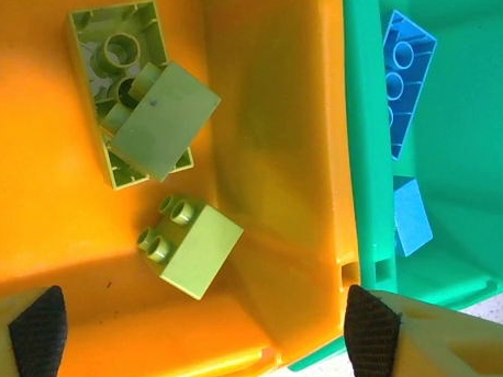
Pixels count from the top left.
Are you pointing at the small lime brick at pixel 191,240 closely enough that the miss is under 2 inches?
yes
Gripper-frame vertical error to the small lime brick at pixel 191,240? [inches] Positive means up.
-1.0
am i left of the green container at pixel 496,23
yes
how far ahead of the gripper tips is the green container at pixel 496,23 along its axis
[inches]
4.9
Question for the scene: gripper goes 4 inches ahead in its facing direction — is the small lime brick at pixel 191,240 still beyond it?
no
